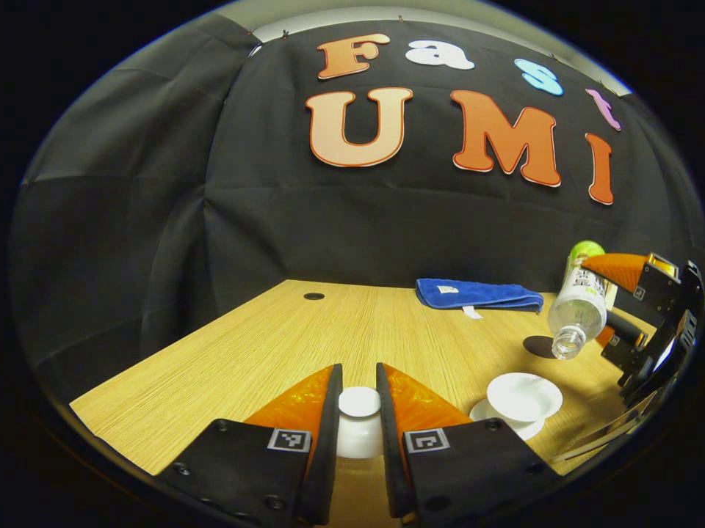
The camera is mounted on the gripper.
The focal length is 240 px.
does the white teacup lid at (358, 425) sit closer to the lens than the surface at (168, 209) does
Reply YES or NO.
YES
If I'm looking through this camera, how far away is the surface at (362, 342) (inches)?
14.8in, roughly.
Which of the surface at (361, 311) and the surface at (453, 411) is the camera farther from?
The surface at (361, 311) is the more distant one.
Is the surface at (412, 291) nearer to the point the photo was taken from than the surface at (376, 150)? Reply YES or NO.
NO
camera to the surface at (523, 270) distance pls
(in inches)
Somewhere near 23.8in.
